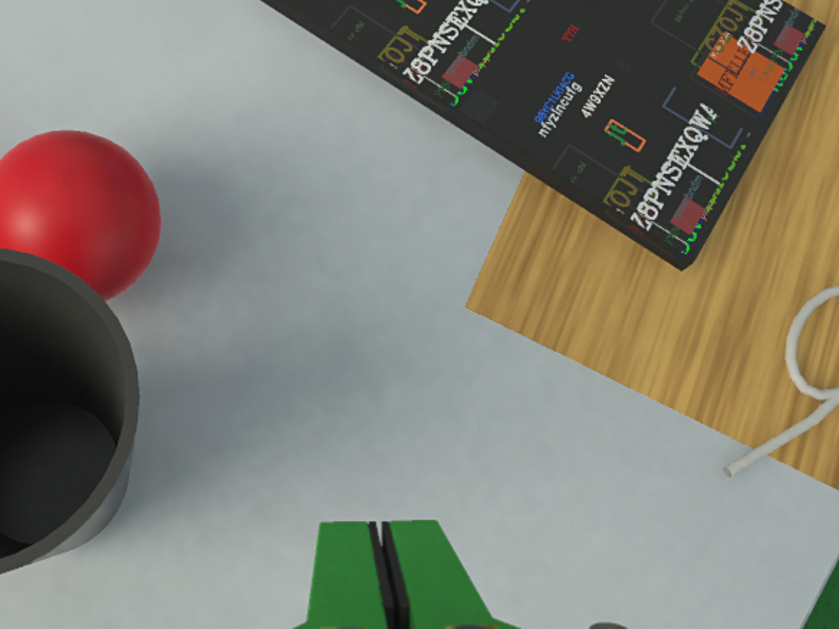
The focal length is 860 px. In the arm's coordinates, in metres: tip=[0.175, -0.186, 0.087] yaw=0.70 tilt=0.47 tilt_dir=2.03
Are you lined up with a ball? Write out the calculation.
Ball: pixel (73, 208)
Going straight down, the gripper lands at: (294, 586)
Offset right in the picture: about -0.069 m
Offset up in the picture: about 0.105 m
Picture right, in the arm's axes = (cos(yaw), sin(yaw)) = (cos(0.70), sin(0.70)) = (0.765, 0.644)
Picture up, in the arm's axes = (-sin(yaw), cos(yaw)) = (-0.644, 0.765)
Move = offset right * picture right + offset up * picture up = -0.069 * (0.765, 0.644) + 0.105 * (-0.644, 0.765) = (-0.120, 0.036) m
New position = tip + move = (0.175, -0.186) + (-0.120, 0.036) = (0.055, -0.150) m
Distance to move = sqrt((-0.120)^2 + 0.036^2) = 0.125 m
Lined up (within 0.02 m)? 0.125 >= 0.02, so no
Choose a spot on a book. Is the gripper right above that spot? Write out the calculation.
Book: pixel (571, 62)
Going straight down, the gripper lands at: (294, 586)
Offset right in the picture: about 0.115 m
Offset up in the picture: about 0.199 m
Picture right, in the arm's axes = (cos(yaw), sin(yaw)) = (cos(0.70), sin(0.70)) = (0.765, 0.644)
Picture up, in the arm's axes = (-sin(yaw), cos(yaw)) = (-0.644, 0.765)
Move = offset right * picture right + offset up * picture up = 0.115 * (0.765, 0.644) + 0.199 * (-0.644, 0.765) = (-0.040, 0.226) m
New position = tip + move = (0.175, -0.186) + (-0.040, 0.226) = (0.135, 0.040) m
Distance to move = sqrt((-0.040)^2 + 0.226^2) = 0.230 m
Lined up (within 0.02 m)? 0.230 >= 0.02, so no
